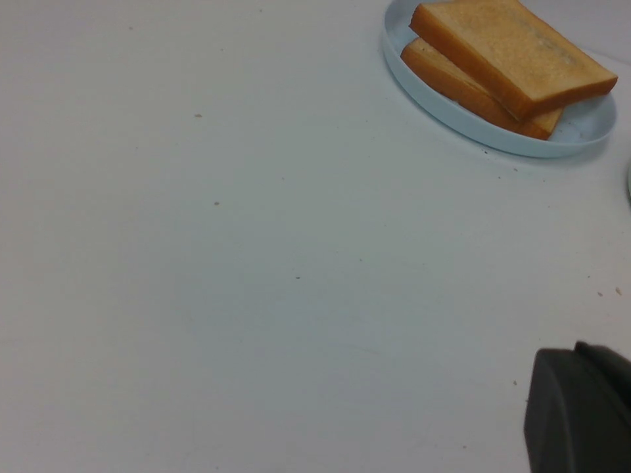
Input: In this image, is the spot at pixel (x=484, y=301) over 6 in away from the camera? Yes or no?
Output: yes
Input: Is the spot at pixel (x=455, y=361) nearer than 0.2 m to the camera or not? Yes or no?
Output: no
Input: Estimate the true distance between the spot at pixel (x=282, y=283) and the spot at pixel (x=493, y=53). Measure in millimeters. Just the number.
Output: 234
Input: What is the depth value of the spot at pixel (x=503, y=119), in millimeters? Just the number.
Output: 390
